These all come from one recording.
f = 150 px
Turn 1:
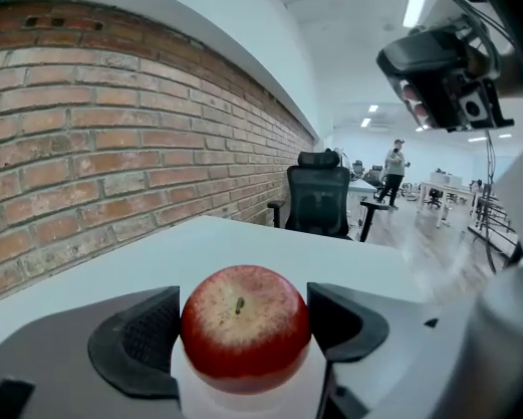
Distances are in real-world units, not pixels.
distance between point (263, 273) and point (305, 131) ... 237.3 centimeters
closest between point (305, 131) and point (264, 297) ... point (264, 297)
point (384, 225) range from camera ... 226.0 centimeters
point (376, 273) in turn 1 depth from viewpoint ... 20.6 centimeters
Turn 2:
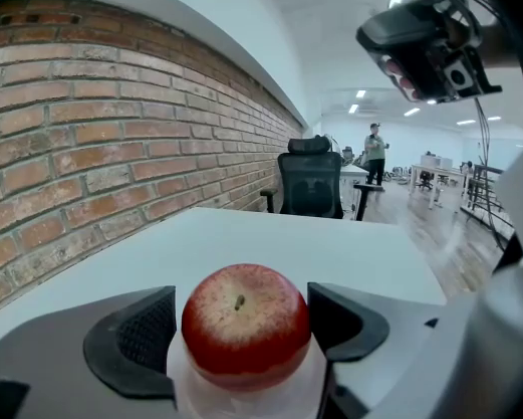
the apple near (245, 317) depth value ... 7.1 centimeters
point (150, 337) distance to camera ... 5.2 centimeters
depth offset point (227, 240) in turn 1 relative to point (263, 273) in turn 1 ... 24.7 centimeters
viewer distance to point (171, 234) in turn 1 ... 36.8 centimeters
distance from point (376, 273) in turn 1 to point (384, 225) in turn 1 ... 282.4 centimeters
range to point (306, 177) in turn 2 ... 115.6 centimeters
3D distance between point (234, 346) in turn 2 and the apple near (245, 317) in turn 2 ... 1.6 centimeters
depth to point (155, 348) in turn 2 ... 5.3 centimeters
